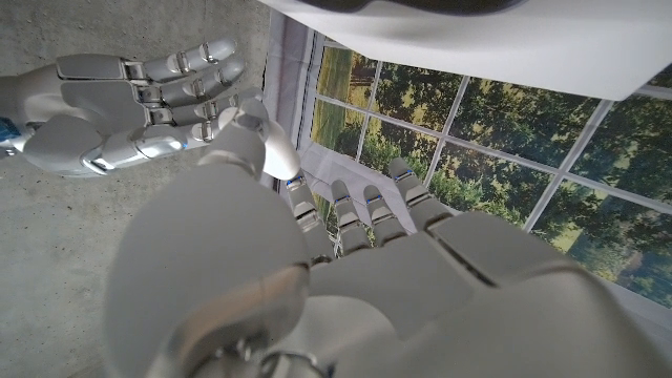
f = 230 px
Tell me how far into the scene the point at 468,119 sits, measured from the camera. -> 18.1 inches
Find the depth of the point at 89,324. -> 33.8 inches
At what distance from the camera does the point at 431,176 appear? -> 20.9 inches
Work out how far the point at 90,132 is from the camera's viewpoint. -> 7.7 inches
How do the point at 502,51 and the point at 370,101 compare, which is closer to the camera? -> the point at 502,51
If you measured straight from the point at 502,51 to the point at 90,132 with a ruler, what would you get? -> 12.7 inches
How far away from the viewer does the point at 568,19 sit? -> 3.9 inches
